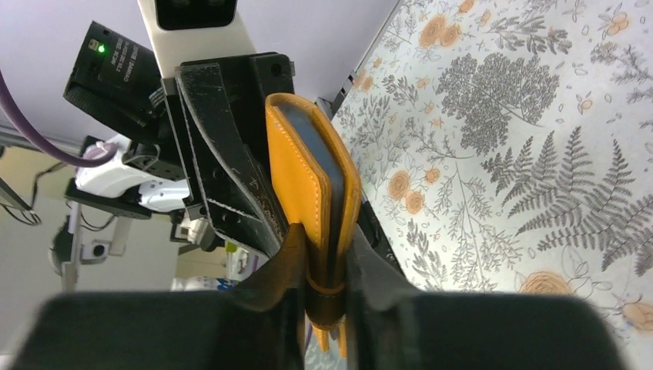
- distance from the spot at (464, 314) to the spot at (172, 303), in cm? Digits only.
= 2.9
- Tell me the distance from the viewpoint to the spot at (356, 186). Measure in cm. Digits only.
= 10.9
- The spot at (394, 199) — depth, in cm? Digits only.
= 43.9
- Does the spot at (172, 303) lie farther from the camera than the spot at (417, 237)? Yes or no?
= No
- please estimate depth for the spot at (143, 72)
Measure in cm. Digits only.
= 23.2
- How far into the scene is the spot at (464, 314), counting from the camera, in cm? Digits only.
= 3.3
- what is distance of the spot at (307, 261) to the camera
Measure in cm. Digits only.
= 12.1
